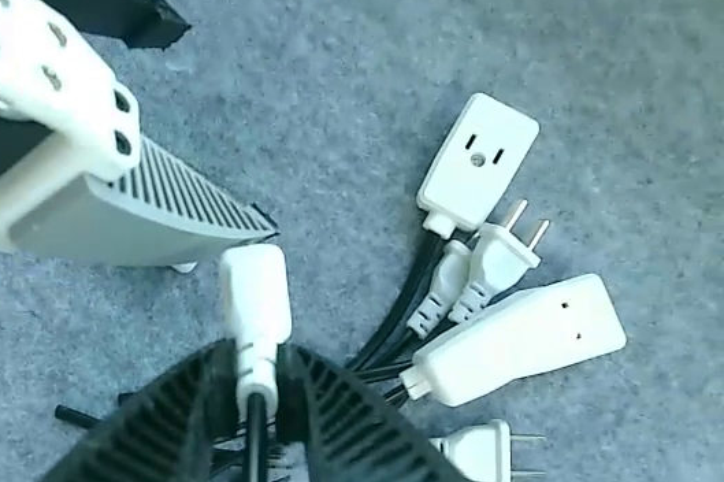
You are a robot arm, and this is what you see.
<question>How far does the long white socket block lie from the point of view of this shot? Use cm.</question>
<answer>19.5</answer>
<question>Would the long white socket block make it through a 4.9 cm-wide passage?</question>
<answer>yes</answer>
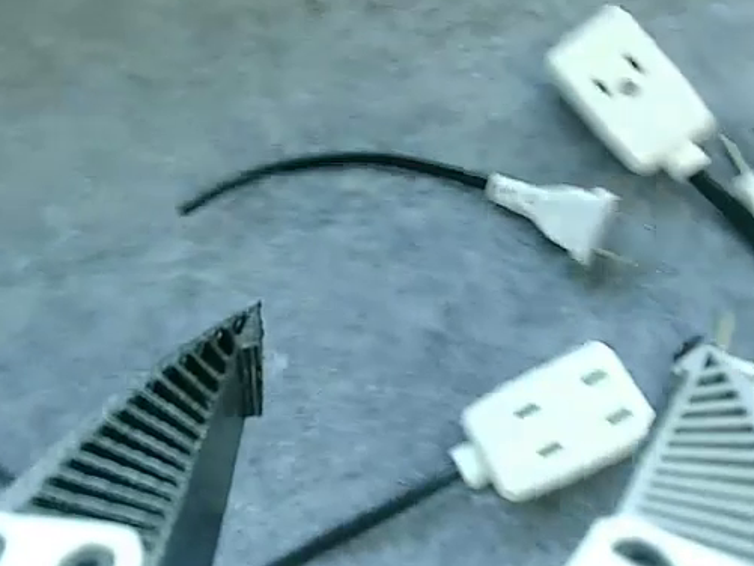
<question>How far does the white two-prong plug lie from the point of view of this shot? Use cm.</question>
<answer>23.0</answer>
